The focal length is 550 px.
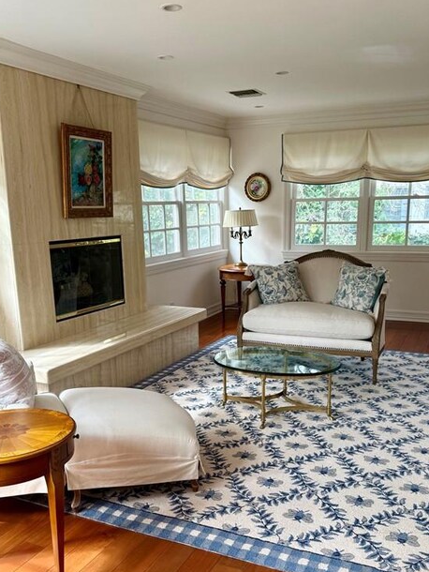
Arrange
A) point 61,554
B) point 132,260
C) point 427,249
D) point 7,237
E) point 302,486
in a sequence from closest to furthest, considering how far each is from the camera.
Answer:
point 61,554, point 302,486, point 7,237, point 132,260, point 427,249

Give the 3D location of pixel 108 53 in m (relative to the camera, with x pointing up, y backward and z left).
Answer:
(1.61, -3.95, 0.74)

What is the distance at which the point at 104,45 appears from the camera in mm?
3738

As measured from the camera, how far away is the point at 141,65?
429 cm

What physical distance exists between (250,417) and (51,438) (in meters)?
1.89

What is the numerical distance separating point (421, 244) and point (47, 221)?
4.39 m

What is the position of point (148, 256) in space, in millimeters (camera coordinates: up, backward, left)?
(308, -5859, 700)

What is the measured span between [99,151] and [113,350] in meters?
1.63

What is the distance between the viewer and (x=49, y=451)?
77.9 inches

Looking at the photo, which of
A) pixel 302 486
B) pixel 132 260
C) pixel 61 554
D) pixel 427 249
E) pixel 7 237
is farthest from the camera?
pixel 427 249

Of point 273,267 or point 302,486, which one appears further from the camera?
point 273,267

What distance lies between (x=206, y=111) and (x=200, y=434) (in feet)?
14.4

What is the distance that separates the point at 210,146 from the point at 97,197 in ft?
8.42

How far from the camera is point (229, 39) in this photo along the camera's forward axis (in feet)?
11.9

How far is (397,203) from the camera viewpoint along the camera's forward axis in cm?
654

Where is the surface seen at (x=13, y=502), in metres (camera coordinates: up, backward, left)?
(-1.09, -2.72, 1.02)

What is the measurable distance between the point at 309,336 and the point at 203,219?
2791mm

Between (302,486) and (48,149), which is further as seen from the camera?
(48,149)

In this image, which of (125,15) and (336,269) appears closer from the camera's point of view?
(125,15)

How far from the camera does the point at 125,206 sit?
4.96 m

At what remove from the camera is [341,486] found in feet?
9.13

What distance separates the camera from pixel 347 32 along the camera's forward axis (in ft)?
11.5

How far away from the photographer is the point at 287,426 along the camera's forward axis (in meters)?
3.53
